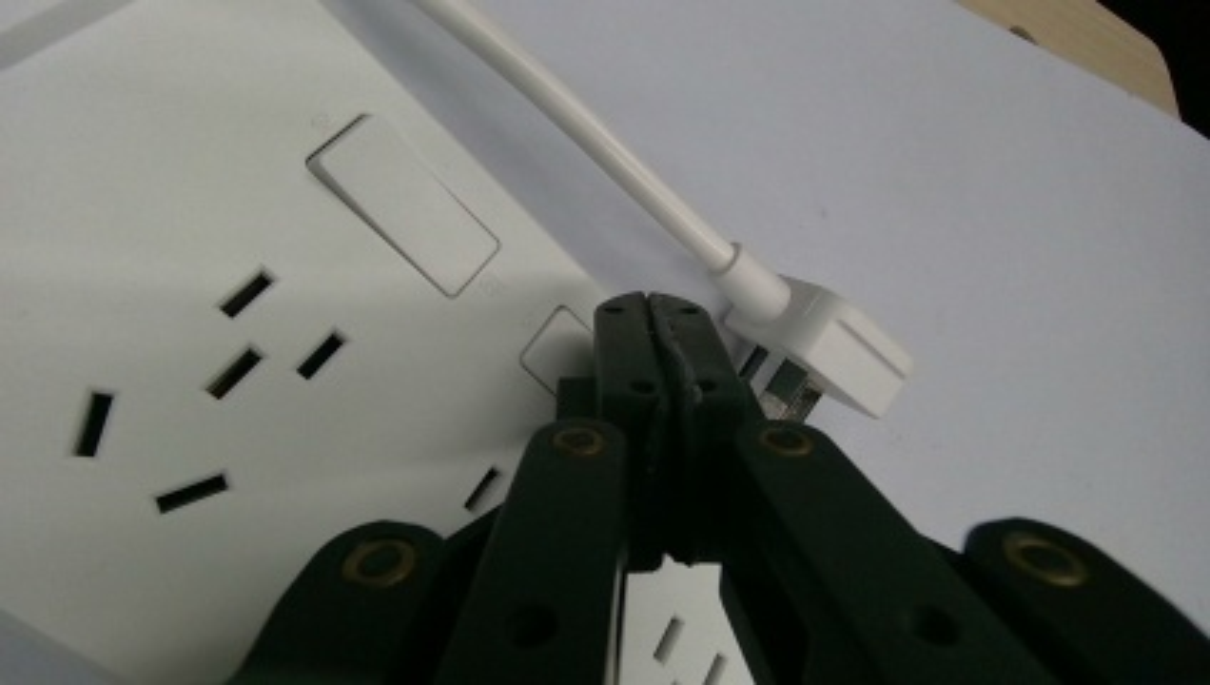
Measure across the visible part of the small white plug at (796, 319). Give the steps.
True size ~ 4.9 cm
Endpoints: (725, 270), (898, 391)
Apparent size = sqrt((898 - 725)**2 + (391 - 270)**2) = 211 px
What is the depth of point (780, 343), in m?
0.14
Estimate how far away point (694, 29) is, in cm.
17.5
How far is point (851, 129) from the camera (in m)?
0.21
